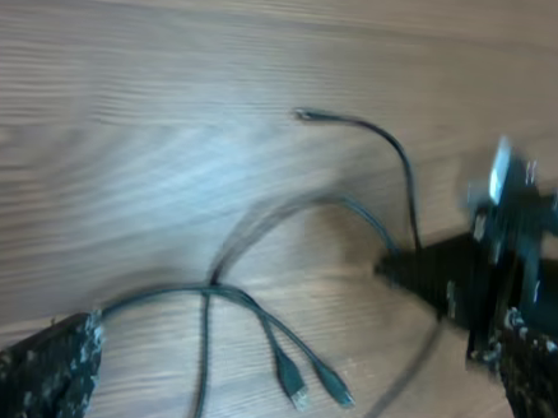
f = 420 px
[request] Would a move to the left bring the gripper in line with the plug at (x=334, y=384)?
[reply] nope
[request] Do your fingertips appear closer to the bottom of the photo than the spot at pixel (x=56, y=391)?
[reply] Nope.
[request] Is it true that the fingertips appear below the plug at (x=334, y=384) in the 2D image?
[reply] Nope.
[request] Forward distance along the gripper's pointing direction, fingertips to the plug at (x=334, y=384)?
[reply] 0.169 meters along the approach axis.
